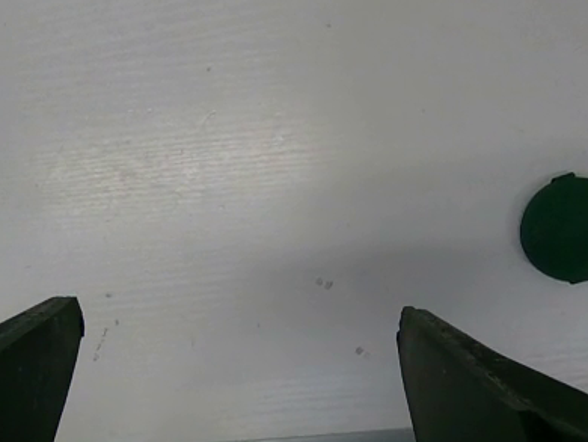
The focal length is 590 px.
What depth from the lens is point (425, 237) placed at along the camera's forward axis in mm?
309

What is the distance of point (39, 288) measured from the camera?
1.046 feet

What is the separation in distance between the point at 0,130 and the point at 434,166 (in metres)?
0.232

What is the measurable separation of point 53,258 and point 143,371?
0.080 metres

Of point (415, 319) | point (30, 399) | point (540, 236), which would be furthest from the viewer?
point (540, 236)

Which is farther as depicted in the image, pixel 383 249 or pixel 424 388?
pixel 383 249

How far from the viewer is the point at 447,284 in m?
0.310

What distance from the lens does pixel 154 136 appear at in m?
0.311

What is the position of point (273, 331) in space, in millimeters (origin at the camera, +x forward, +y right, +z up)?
(315, -11, -59)

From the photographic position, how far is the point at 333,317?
31.3 centimetres

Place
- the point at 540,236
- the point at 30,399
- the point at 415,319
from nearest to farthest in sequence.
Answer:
the point at 30,399, the point at 415,319, the point at 540,236

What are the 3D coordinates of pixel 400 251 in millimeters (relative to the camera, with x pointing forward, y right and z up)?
(310, 55, -16)

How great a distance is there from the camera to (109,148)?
12.30 inches

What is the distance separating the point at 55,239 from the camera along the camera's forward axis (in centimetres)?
31.7

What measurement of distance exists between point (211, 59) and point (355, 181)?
0.097 m

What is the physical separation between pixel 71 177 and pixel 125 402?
127 mm

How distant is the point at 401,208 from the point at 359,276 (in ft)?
0.135

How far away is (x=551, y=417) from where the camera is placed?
3.11 inches

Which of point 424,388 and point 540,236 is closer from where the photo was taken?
point 424,388

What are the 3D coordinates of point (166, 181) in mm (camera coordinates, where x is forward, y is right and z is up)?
(312, -68, 21)

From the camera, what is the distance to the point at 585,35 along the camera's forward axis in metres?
0.300

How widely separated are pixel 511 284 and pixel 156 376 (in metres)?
0.195

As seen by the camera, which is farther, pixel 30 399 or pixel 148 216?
pixel 148 216
